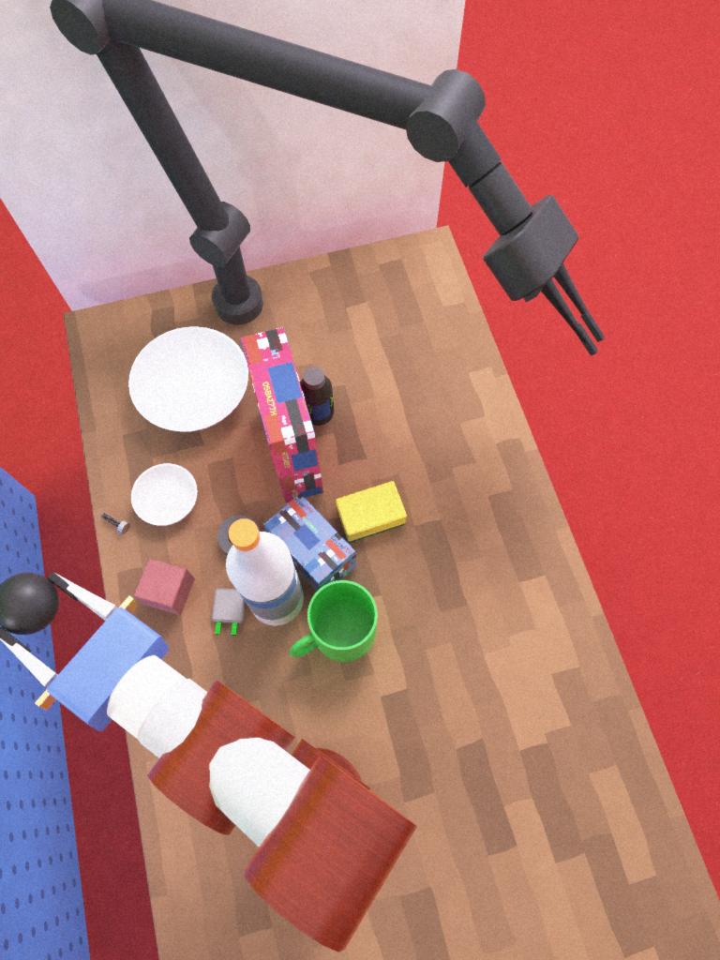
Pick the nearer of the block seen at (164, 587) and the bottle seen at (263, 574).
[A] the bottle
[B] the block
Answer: A
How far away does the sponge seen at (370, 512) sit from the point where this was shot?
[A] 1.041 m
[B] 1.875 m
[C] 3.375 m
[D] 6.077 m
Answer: A
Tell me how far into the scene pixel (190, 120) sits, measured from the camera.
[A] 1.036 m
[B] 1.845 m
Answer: A
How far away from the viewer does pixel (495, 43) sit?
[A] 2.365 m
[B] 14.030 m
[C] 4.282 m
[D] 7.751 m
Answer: A
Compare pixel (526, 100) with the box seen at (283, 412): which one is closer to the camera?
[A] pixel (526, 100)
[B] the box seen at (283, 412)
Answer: B
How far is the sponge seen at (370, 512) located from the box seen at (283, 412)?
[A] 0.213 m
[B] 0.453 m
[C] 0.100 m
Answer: A
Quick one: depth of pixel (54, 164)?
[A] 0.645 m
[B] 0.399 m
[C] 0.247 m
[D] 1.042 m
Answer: D
